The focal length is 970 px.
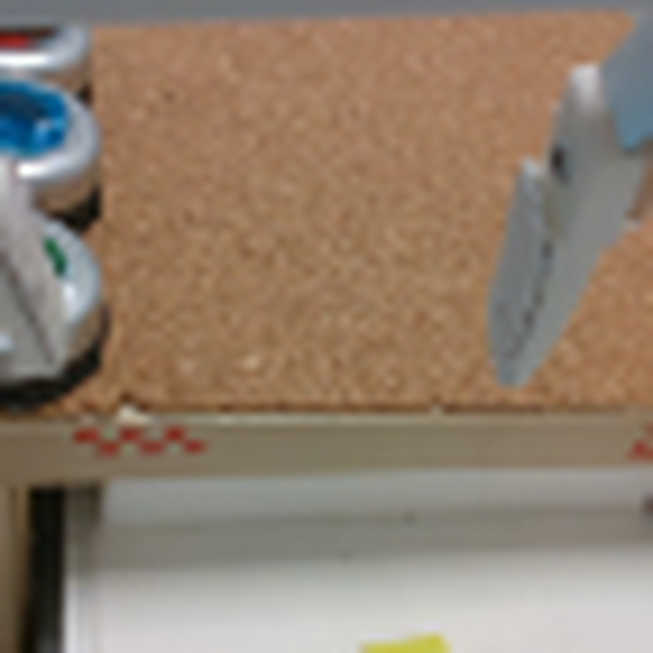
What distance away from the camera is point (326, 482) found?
43.4cm

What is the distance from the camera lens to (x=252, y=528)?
0.441 m

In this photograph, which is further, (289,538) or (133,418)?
(289,538)

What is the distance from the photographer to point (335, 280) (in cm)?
38.4

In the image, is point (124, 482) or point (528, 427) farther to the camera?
point (124, 482)

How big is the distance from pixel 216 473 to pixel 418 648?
4.20 inches

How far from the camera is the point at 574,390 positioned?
37.2 centimetres

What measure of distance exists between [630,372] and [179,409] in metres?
0.177

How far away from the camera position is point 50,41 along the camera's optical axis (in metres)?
0.383

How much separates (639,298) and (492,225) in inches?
2.72

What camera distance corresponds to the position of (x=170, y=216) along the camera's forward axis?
0.390 meters

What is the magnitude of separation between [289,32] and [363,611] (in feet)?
0.942

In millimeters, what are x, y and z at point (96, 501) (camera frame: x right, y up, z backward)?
(-102, -78, -428)

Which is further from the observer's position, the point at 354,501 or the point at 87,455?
the point at 354,501

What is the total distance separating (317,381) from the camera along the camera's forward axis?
13.76 inches

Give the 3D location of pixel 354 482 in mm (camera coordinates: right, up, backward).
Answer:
(12, -71, -437)

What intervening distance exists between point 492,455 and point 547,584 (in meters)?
0.109

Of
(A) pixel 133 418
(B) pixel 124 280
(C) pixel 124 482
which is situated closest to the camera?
(A) pixel 133 418

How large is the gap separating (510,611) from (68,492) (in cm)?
20.5

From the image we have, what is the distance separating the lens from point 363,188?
1.391 ft

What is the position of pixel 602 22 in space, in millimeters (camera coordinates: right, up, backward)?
(159, 175, -565)

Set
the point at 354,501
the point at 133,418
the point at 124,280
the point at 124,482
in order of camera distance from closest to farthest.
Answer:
the point at 133,418
the point at 124,280
the point at 124,482
the point at 354,501

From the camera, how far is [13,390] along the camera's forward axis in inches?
12.45
